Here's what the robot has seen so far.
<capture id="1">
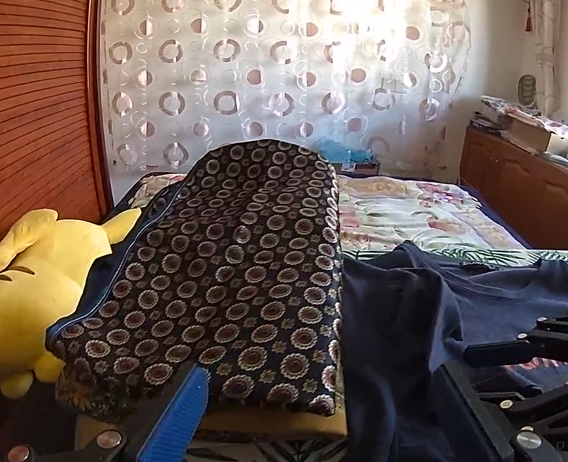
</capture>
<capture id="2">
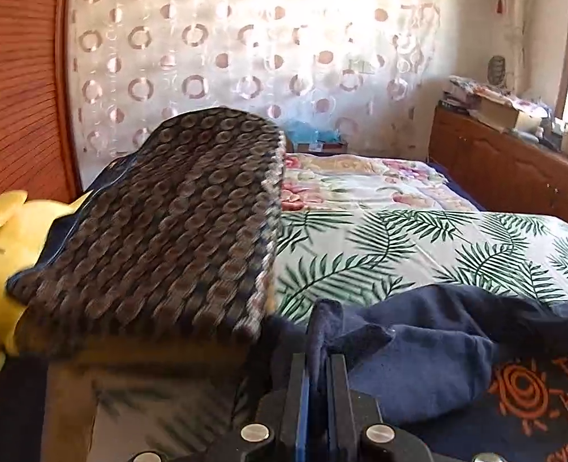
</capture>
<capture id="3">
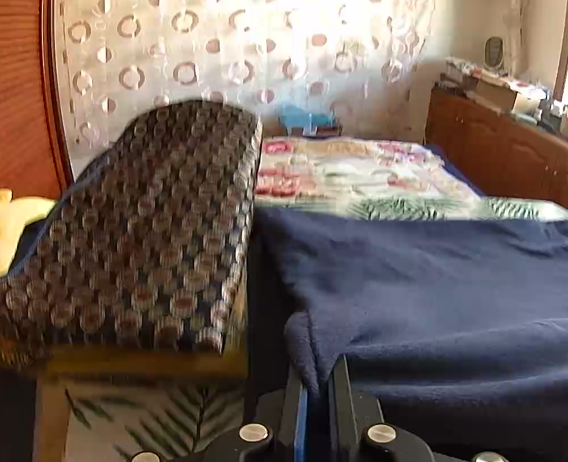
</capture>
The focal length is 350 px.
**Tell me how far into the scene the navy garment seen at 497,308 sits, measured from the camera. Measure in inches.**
9.1

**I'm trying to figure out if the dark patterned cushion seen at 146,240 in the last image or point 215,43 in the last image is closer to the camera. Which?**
dark patterned cushion seen at 146,240 in the last image

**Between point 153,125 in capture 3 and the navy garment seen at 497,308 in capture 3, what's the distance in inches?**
14.7

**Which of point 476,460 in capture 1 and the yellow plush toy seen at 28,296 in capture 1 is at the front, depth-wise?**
point 476,460 in capture 1

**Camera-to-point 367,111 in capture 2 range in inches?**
79.9

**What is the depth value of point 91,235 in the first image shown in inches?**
23.6

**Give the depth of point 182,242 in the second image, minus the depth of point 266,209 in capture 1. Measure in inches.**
-2.1

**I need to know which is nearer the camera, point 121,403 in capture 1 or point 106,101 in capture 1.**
point 121,403 in capture 1

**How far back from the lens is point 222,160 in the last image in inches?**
11.6

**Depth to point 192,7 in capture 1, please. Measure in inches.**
63.2

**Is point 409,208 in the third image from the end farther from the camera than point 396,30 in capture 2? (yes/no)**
No.

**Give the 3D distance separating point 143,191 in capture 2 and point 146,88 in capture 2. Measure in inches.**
70.8

